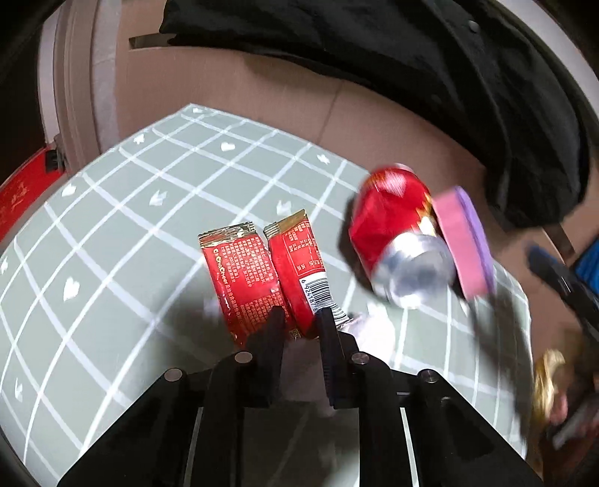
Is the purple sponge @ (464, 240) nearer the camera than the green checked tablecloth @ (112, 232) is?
No.
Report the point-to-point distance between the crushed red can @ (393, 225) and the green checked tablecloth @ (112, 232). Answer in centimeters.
~19.7 cm.
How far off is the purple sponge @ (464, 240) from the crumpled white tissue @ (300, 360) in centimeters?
~14.9 cm.
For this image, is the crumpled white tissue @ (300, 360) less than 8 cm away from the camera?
No.
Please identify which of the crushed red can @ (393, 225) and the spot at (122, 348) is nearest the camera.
The spot at (122, 348).
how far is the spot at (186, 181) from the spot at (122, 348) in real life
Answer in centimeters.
~13.8 cm.
